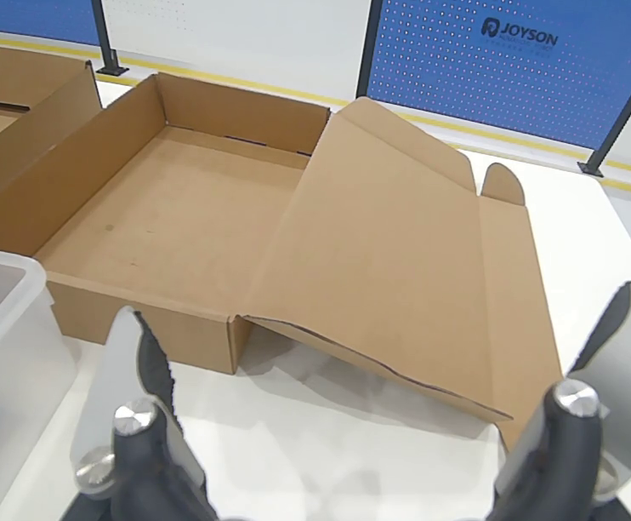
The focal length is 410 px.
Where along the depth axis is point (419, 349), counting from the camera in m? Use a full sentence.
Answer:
Seen from the camera, point (419, 349) lies at a depth of 0.298 metres.
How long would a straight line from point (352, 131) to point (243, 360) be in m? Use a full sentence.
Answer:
A straight line from point (352, 131) to point (243, 360) would be 0.284 metres long.
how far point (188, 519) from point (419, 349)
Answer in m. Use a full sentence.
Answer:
A straight line from point (188, 519) to point (419, 349) would be 0.256 metres long.
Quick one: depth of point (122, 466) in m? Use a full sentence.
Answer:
Point (122, 466) has a depth from the camera of 0.071 metres.
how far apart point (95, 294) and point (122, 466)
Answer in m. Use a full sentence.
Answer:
Point (95, 294) and point (122, 466) are 0.227 metres apart.
